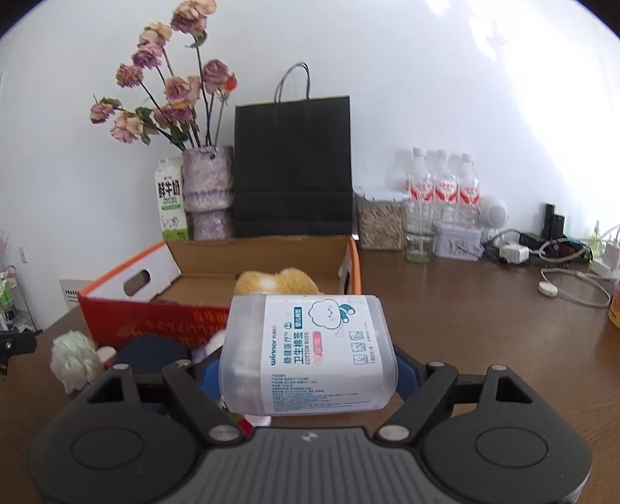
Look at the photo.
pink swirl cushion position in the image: no pink swirl cushion visible
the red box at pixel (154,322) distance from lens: 26.0 cm
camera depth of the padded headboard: not in view
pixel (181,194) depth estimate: 64.0 cm
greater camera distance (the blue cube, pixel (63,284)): blue cube not visible
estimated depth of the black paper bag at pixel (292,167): 56.9 cm
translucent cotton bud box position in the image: (317,349)
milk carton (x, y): (170,198)
